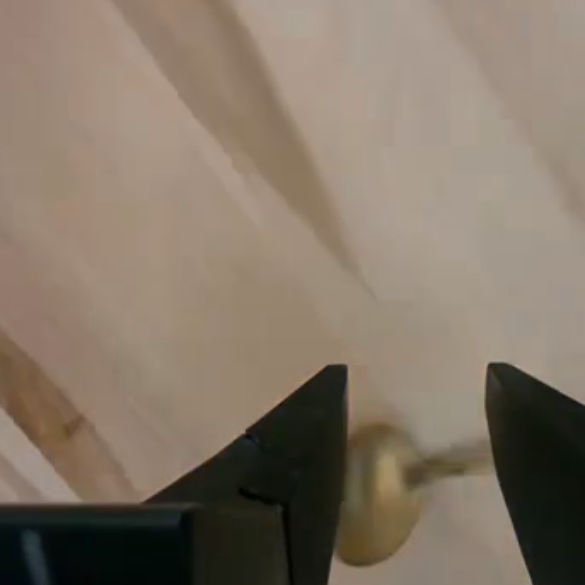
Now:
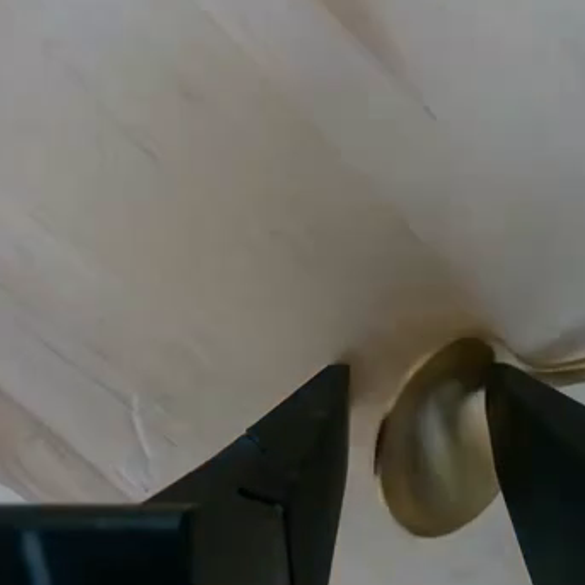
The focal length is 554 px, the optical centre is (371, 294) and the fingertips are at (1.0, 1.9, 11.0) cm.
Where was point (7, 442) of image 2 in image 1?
[88, 467]
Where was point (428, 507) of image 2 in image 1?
[352, 545]
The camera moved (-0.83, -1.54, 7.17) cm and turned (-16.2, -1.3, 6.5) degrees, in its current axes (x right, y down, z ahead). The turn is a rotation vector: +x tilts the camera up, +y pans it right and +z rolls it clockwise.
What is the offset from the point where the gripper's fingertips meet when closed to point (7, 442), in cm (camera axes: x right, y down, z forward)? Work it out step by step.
In image 1: (88, 467)
Lens distortion: small
Corrected for the turn = (88, 467) rotated by (16.2, 1.3, -6.5) degrees = (129, 332)
Disparity in x = 129 - 7 = 122 px
Pixels from centre = 129 - 371 = -242 px
Depth = (focal length * move right - pixels from centre * move ahead) / disparity = (554 * (-0.83) - (-242) * 7.17) / 122 = (-459.82 - (-1735.14)) / 122 = 1275.32 / 122 = 10.5 cm
Right of the camera = (x - centre x) * depth / focal length = (7 - 371) * 10.5 / 554 = -6.9 cm
Down from the camera = (y - centre y) * depth / focal length = (442 - 294) * 10.5 / 554 = 2.8 cm
Offset = (right, down, depth) - fingertips = (-6.9, 2.8, 10.5) - (1.0, 1.9, 11.0) = (-7.9, 0.9, -0.5) cm
If I closed now, would that point be between the fingertips? no
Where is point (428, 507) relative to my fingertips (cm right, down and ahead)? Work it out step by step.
In image 1: (352, 545)
Lens distortion: small
Corrected for the turn = (352, 545) rotated by (16.2, 1.3, -6.5) degrees = (383, 374)
Disparity in y = 374 - 507 = -133 px
Pixels from centre = 374 - 294 = 80 px
Depth = (focal length * move down - pixels from centre * move ahead) / disparity = (554 * (-1.54) - 80 * 7.17) / (-133) = (-853.16 - 573.6) / (-133) = -1426.76 / (-133) = 10.7 cm
Right of the camera = (x - centre x) * depth / focal length = (428 - 371) * 10.7 / 554 = 1.1 cm
Down from the camera = (y - centre y) * depth / focal length = (507 - 294) * 10.7 / 554 = 4.1 cm
Offset = (right, down, depth) - fingertips = (1.1, 4.1, 10.7) - (1.0, 1.9, 11.0) = (0.1, 2.2, -0.3) cm
If I closed now, would that point be between the fingertips? no
